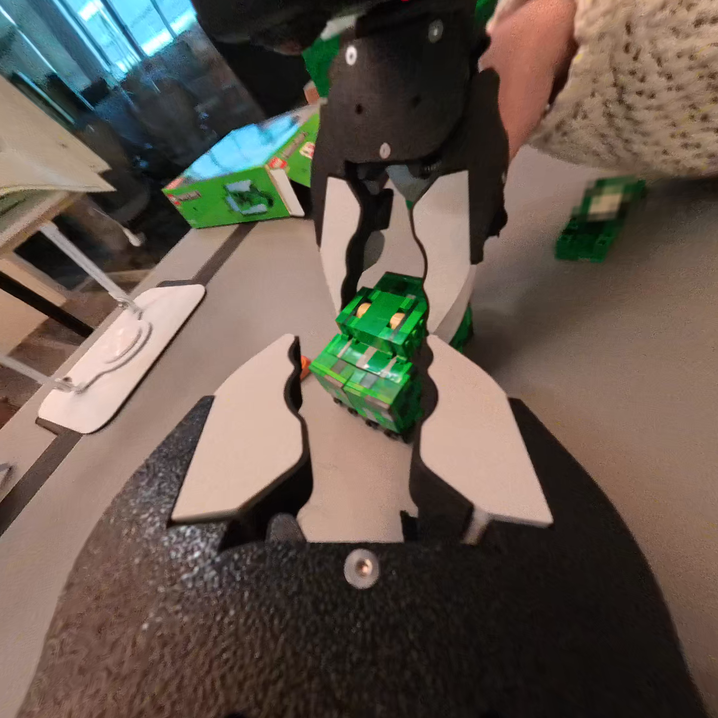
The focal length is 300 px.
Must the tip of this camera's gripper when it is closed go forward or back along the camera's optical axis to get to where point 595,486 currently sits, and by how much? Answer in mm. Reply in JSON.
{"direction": "back", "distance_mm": 77}

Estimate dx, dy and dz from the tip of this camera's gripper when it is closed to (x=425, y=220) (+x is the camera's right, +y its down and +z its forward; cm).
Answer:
(3.2, -5.9, 0.4)

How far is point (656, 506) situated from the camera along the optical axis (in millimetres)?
140

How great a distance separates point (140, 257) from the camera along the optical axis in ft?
9.23

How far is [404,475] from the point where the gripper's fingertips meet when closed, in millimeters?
97

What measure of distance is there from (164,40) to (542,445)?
5.41 metres

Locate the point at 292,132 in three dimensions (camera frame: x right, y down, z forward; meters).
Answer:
(-0.098, -0.333, 0.443)

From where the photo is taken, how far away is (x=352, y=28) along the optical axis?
13.5 cm

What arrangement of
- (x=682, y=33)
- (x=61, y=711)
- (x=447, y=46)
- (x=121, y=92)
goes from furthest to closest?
(x=121, y=92) → (x=682, y=33) → (x=447, y=46) → (x=61, y=711)

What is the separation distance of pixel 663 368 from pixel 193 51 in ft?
14.72

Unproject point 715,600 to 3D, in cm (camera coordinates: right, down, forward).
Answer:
(14.1, 9.5, 11.9)

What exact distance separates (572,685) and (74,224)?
4.19 meters

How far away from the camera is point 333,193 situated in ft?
0.56

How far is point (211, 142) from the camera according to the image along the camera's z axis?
2.97 metres

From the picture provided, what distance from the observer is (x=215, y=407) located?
0.285ft

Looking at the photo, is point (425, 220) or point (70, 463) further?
point (70, 463)

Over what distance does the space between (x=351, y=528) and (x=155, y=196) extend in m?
3.41

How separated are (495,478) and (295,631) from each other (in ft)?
0.16

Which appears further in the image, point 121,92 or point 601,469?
point 121,92

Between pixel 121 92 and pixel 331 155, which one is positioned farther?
pixel 121 92

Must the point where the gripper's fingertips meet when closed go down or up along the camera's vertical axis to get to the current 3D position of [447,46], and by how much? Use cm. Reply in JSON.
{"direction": "up", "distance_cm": 11.1}

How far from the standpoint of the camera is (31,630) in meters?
0.22

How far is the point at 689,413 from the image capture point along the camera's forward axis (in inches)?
6.10

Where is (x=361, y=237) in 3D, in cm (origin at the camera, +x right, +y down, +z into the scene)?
(0.1, -7.3, 18.1)

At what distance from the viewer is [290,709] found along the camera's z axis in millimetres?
37

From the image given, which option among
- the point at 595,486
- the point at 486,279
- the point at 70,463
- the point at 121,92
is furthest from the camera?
the point at 121,92

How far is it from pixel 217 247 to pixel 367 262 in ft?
1.27
